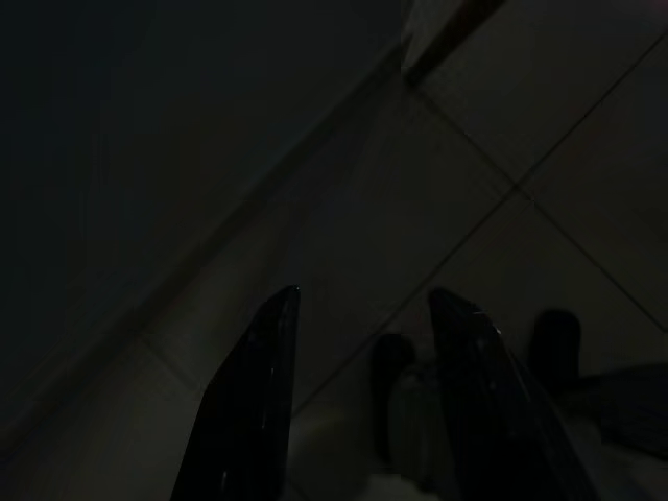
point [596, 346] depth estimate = 64.2 cm
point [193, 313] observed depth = 63.1 cm
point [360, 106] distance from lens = 64.4 cm
